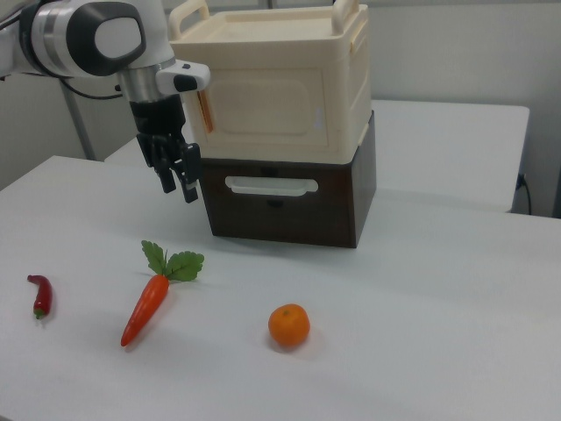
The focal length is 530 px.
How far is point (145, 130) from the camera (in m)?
0.80
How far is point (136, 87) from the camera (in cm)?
75.7
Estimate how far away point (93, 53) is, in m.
0.66
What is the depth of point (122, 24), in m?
0.67
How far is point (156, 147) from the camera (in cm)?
84.4
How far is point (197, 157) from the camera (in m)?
0.81
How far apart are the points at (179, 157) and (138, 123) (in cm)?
8.1
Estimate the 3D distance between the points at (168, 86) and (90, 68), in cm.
12.3
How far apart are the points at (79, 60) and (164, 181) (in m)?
0.28
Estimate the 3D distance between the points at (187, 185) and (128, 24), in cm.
26.2
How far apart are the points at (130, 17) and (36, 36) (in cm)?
12.0
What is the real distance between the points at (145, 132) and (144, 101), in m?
0.05
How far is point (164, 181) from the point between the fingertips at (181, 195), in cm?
3.7
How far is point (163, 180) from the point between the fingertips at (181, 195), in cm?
3.9
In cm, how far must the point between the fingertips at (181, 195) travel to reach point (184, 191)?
4.2
